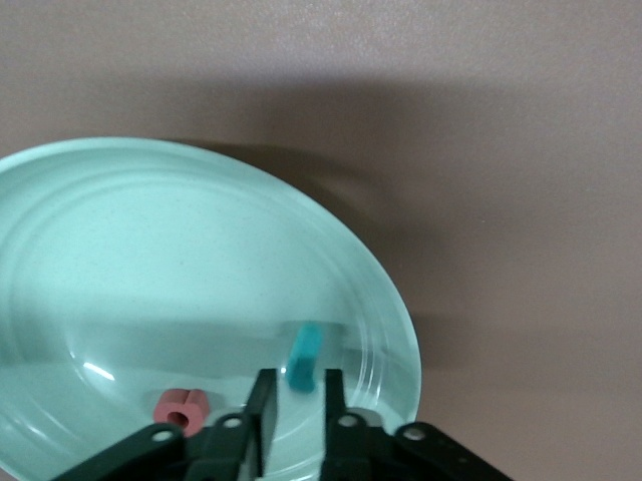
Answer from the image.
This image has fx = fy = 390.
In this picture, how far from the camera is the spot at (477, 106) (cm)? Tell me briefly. The spot at (477, 106) appears at a camera distance of 13.2 centimeters.
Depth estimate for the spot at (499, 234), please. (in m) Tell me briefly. The spot at (499, 234) appears at a camera distance of 0.151 meters.
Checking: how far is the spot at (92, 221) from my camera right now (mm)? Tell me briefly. The estimated depth of the spot at (92, 221) from the camera is 145 millimeters.
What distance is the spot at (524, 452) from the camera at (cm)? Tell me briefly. Seen from the camera, the spot at (524, 452) lies at a depth of 20.0 centimeters.
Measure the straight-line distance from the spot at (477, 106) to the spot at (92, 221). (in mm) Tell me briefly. Measured in 3D, the distance from the spot at (477, 106) to the spot at (92, 221) is 145 millimeters.
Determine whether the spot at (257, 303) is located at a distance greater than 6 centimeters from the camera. yes
